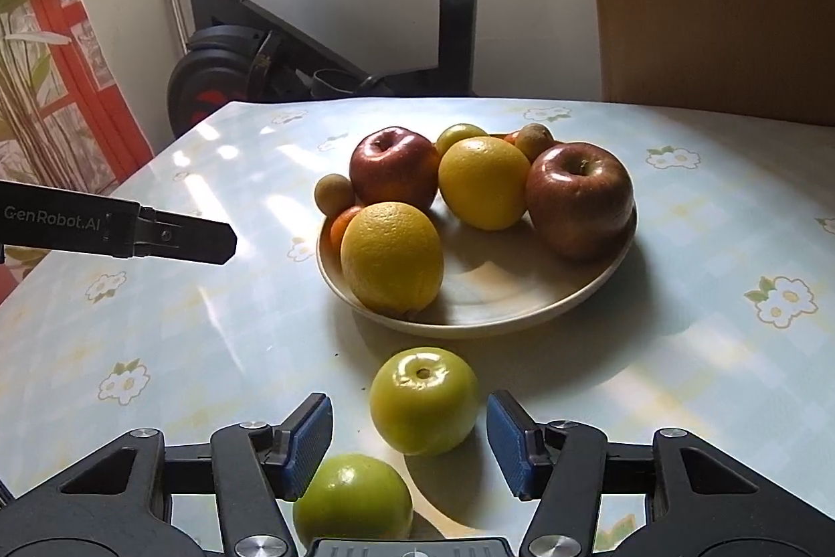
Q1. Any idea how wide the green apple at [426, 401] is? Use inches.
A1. ~1.9 inches

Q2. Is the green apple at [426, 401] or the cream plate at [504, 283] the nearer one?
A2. the green apple

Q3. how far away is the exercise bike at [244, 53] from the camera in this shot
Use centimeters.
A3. ~97.0 centimeters

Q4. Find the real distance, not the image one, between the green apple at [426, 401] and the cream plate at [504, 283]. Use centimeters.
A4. ~11.2 centimeters

